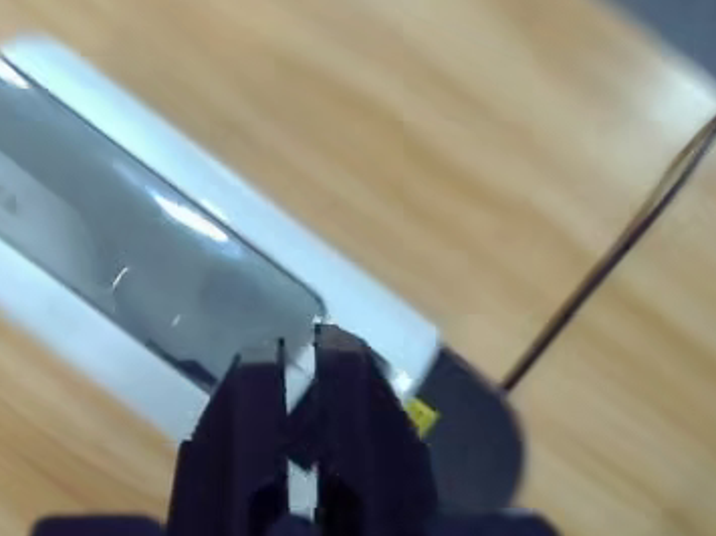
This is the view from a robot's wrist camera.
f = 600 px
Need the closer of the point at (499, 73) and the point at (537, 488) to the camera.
the point at (537, 488)
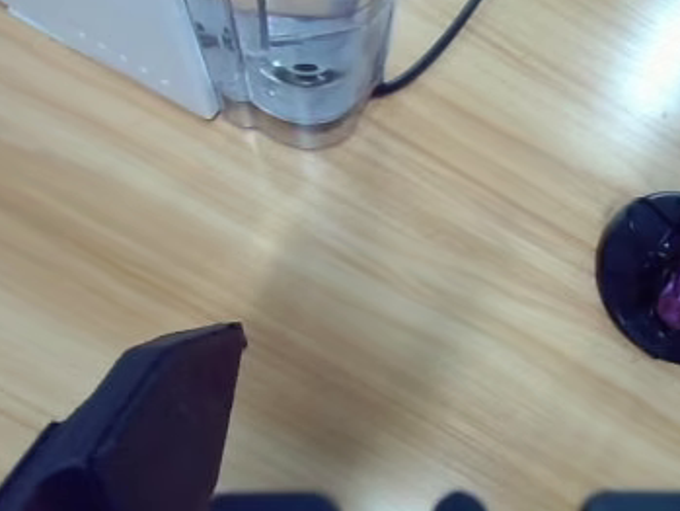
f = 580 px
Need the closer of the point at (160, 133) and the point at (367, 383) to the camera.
the point at (367, 383)
